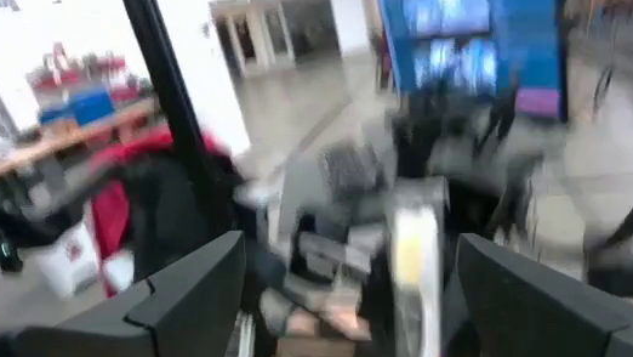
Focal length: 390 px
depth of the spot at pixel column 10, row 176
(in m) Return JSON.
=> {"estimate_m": 3.16}
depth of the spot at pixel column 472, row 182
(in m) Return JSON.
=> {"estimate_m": 0.23}
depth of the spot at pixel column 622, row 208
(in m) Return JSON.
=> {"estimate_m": 2.34}
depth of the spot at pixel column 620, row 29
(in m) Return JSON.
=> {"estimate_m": 5.26}
